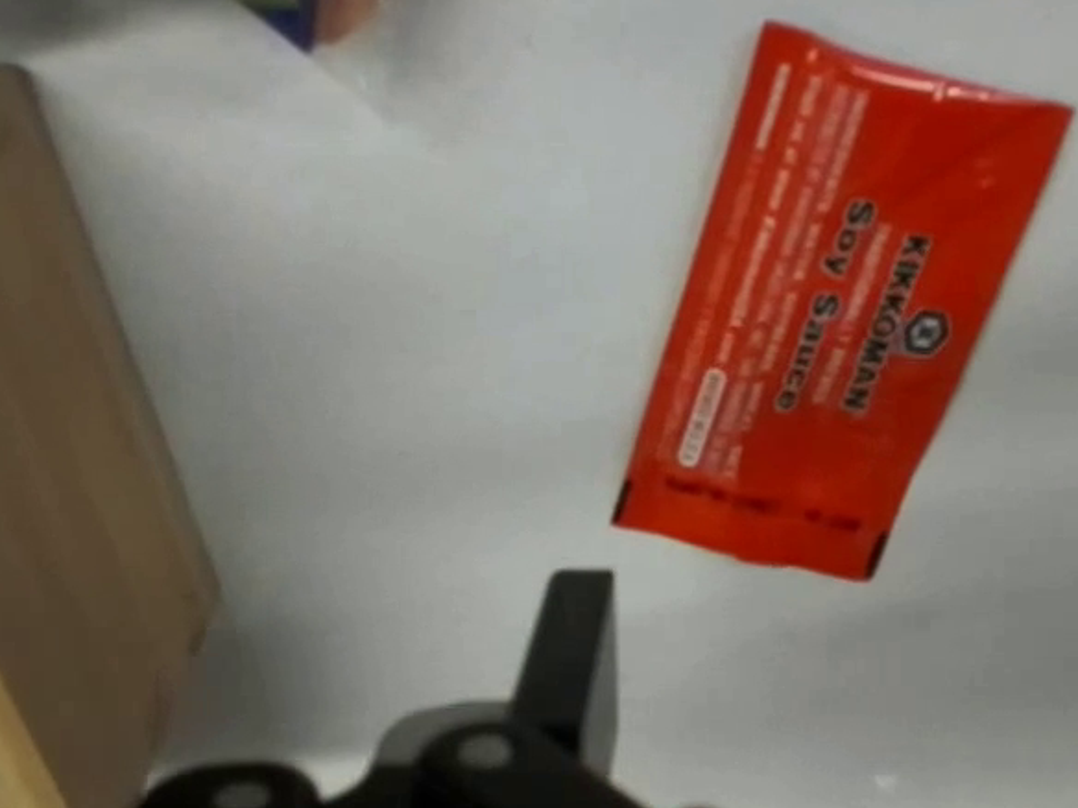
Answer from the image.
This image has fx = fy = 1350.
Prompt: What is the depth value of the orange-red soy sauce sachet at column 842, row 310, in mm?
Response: about 200 millimetres

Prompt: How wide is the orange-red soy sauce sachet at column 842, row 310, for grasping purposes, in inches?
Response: about 1.8 inches

